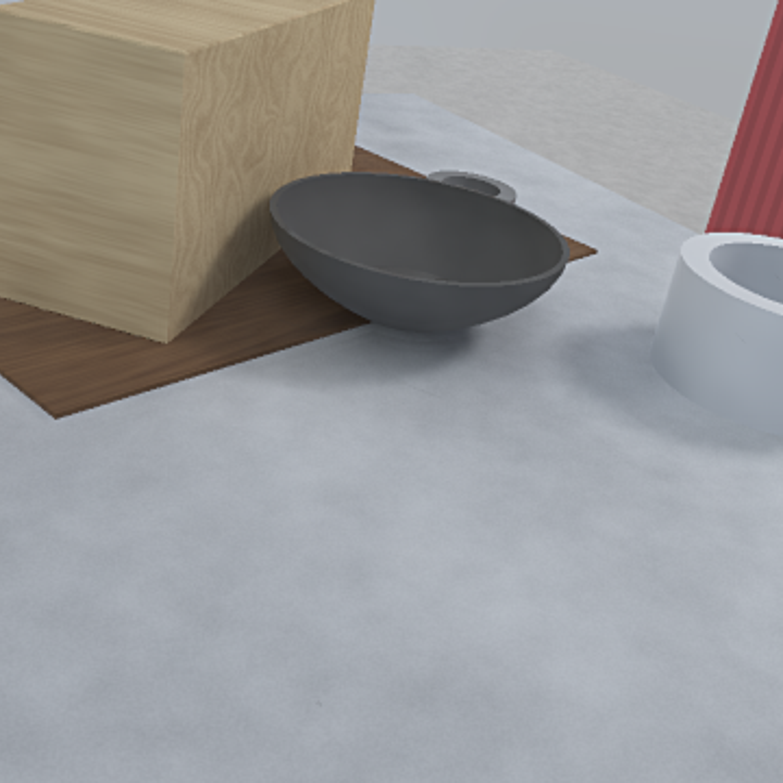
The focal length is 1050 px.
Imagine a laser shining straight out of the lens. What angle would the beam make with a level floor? 28°
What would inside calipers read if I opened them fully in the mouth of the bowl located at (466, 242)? 12 centimetres
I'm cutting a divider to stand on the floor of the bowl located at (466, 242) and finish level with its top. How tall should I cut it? 3 centimetres
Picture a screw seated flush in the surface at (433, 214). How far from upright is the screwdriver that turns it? 54°
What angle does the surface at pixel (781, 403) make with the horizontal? 90°
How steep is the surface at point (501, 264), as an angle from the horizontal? 42°
